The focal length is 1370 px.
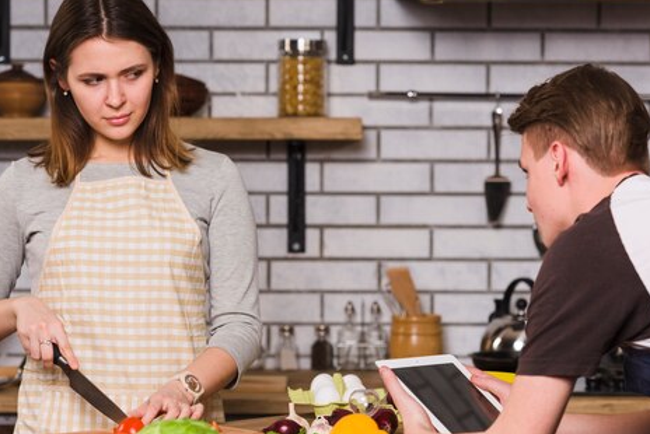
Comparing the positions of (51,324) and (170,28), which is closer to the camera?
(51,324)

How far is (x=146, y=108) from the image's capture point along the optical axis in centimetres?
272

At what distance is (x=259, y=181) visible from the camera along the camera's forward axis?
4.40m

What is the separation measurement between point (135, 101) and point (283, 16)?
5.90 feet

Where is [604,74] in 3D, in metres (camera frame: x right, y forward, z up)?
(0.45, 2.19, 0.23)

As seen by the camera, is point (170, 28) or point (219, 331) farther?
point (170, 28)

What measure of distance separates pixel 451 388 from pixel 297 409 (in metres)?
1.25

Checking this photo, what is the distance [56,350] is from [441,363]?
27.7 inches

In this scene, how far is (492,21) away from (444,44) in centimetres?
17

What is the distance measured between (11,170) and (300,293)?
1.77 meters

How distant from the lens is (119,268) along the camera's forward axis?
2.71 meters

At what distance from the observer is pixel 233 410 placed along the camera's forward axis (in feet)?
12.5

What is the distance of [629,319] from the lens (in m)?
2.01

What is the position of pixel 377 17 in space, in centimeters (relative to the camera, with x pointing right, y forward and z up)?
(17, 440, 64)

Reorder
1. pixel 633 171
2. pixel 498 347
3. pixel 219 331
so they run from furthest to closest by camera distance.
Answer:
pixel 498 347 > pixel 219 331 > pixel 633 171

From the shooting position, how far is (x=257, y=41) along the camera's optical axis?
4.39 metres

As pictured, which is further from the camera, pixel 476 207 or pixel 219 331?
pixel 476 207

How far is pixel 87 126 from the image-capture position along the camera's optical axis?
2809mm

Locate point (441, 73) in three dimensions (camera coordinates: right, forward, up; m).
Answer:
(0.38, 4.42, 0.46)

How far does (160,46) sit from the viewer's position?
2.74m

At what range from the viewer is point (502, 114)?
4.38 metres

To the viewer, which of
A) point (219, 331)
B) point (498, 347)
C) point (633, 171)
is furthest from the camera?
point (498, 347)

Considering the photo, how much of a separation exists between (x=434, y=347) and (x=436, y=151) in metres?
0.64
